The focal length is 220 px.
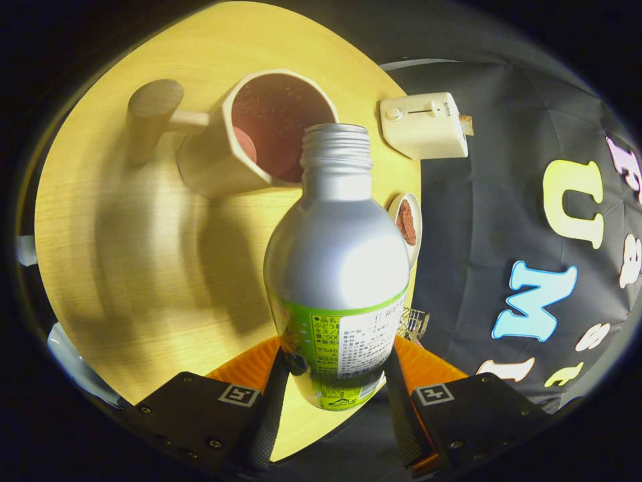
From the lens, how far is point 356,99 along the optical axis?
1.170 feet

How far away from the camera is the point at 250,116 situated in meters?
0.18

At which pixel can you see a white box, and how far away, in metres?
(425,126), 0.341 metres

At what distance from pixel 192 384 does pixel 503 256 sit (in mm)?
811

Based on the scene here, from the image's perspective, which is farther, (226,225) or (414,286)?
(414,286)

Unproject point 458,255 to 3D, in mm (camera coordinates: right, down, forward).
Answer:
(466, 52, 641)

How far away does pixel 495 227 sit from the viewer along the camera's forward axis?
0.55 meters

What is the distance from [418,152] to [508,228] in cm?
42.5

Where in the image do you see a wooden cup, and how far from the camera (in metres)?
(251,134), 0.209 metres

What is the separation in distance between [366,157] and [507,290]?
78.9 cm

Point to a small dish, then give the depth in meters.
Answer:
(407,224), 0.472 meters

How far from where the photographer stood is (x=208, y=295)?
205 mm

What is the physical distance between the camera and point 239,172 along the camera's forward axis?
5.11 inches

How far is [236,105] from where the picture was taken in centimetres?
15.1

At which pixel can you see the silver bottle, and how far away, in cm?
(338, 261), 7.2 cm

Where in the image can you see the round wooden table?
[104,268]

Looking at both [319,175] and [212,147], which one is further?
[212,147]

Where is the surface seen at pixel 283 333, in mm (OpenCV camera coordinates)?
(-18, 49, 93)

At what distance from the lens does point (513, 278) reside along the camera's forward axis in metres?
0.51

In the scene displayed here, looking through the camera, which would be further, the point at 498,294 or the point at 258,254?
the point at 498,294

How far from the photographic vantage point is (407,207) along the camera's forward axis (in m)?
0.48

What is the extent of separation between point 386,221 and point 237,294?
0.666ft
